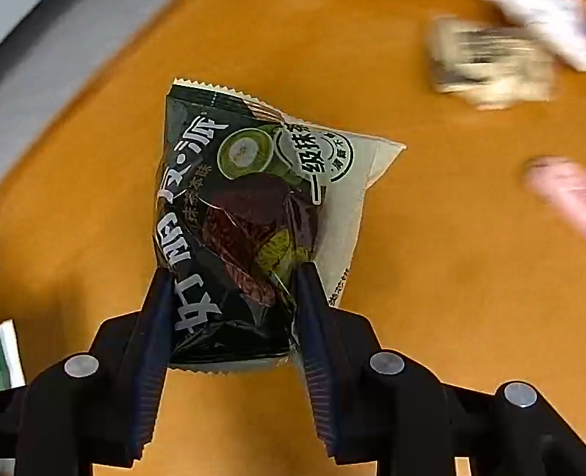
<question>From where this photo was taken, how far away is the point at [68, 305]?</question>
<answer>23.6 cm.</answer>
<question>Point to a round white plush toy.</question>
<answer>I can't tell, because I don't see any round white plush toy.</answer>
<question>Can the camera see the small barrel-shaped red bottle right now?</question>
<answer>Nope.</answer>
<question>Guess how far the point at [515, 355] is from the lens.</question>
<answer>19.9 cm.</answer>
